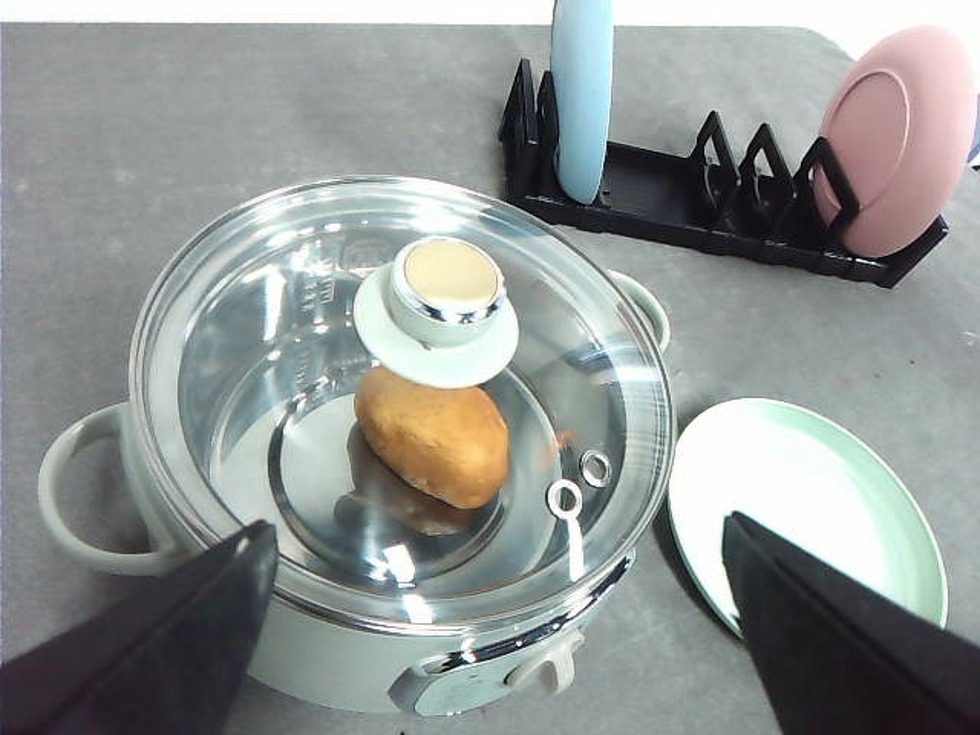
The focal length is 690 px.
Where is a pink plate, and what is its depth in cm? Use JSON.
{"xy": [896, 138], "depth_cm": 58.3}
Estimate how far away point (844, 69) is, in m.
1.007
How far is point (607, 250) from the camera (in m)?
0.630
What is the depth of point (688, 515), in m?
0.476
